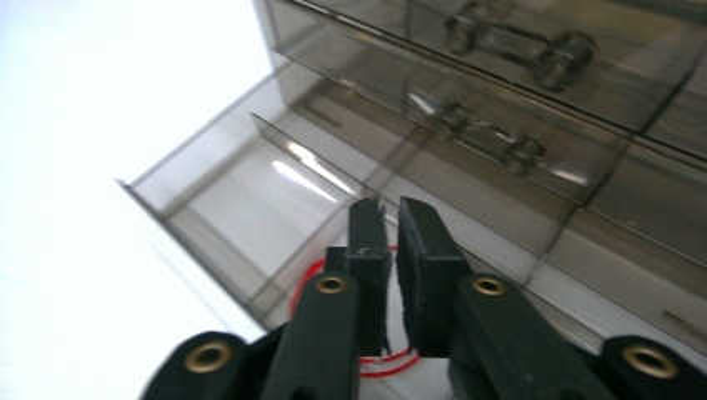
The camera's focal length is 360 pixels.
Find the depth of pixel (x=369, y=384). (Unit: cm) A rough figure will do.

It's roughly 13 centimetres from the lens.

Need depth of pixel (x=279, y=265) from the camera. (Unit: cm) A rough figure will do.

15 centimetres from the camera.

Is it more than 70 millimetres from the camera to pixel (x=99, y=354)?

yes

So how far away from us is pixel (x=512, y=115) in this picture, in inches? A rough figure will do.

Depth: 4 inches.

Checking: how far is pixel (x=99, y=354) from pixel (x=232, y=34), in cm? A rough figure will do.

Best guess: 21 centimetres.

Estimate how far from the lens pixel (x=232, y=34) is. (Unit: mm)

Maybe 255 millimetres.

